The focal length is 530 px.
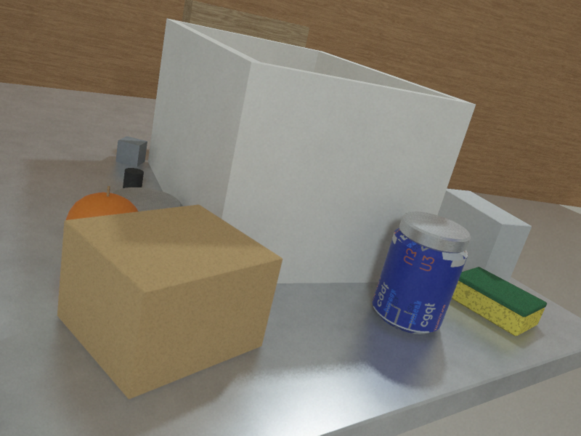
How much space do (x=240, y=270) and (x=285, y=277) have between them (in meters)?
0.179

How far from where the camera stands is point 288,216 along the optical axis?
534mm

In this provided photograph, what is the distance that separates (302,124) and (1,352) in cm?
30.9

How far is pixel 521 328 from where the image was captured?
571mm

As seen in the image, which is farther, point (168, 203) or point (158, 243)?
point (168, 203)

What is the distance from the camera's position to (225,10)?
97.86 inches

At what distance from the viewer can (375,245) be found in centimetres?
59.6

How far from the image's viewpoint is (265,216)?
0.524 meters

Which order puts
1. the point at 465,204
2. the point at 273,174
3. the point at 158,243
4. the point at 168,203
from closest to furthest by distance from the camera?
the point at 158,243, the point at 273,174, the point at 168,203, the point at 465,204

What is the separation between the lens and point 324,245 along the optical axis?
568mm

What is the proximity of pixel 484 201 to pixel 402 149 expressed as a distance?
0.742 ft

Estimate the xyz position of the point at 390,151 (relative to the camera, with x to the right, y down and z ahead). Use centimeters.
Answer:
(10.4, -6.9, 55.0)

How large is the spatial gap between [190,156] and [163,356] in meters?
0.301

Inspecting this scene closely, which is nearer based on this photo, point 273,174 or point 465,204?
point 273,174

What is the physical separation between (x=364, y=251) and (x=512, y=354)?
18.3 centimetres

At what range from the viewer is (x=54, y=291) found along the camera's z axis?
0.459m

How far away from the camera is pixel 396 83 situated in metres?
0.672

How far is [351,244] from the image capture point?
582mm

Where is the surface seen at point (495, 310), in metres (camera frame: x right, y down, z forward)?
(0.227, 0.102, 0.584)

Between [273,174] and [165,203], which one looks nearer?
[273,174]

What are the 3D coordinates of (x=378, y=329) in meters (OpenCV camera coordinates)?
(0.087, 0.110, 0.522)

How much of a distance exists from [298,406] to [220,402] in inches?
2.32

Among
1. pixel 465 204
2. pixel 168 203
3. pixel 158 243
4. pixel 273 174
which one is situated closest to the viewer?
pixel 158 243
